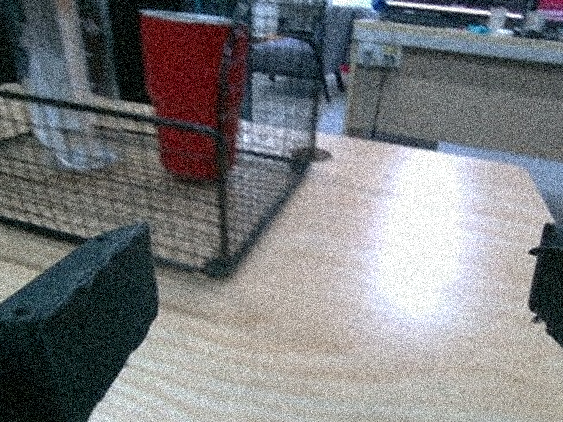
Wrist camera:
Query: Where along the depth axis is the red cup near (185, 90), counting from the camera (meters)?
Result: 0.31 metres
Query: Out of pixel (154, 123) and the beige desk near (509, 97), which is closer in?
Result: pixel (154, 123)
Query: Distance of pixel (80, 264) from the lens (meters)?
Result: 0.07 metres
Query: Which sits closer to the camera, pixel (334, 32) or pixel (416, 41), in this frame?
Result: pixel (416, 41)
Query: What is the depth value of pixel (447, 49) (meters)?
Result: 1.38 metres
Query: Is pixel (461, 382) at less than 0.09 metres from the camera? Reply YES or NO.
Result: NO
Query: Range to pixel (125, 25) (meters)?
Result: 1.40 metres
